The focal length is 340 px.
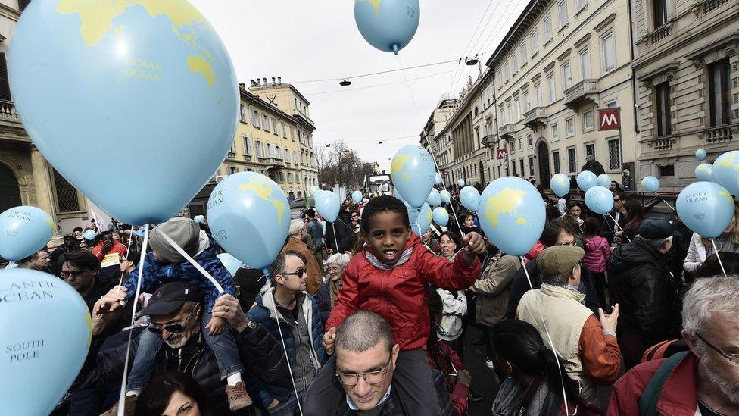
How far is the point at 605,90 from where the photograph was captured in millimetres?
18234

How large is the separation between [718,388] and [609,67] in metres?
21.4

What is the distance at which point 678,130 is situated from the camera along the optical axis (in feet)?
44.8

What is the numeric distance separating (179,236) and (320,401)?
1561mm

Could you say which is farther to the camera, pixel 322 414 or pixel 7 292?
pixel 322 414

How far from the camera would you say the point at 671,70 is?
13.6 metres

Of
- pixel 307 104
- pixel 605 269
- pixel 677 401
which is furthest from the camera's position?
pixel 307 104

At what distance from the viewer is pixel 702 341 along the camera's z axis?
48.9 inches

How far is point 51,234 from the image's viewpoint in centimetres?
411

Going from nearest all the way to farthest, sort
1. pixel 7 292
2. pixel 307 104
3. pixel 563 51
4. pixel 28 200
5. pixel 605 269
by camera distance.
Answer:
pixel 7 292, pixel 605 269, pixel 28 200, pixel 563 51, pixel 307 104

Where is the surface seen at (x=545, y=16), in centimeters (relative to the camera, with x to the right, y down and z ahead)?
(1208, -1315, 2338)

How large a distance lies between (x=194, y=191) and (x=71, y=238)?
1068 centimetres

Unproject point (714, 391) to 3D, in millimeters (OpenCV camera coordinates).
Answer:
(1262, 670, 1246)

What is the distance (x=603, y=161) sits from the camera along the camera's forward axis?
61.3 feet

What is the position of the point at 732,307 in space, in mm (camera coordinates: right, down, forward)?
(1259, 344, 1181)

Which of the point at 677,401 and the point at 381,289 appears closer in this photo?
the point at 677,401

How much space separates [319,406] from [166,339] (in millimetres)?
1017

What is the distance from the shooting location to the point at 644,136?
15656mm

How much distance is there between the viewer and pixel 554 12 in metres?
22.1

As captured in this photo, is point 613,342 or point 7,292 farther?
point 613,342

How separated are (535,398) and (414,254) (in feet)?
3.20

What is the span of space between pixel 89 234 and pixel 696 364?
12527mm

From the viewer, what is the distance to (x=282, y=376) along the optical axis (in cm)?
203
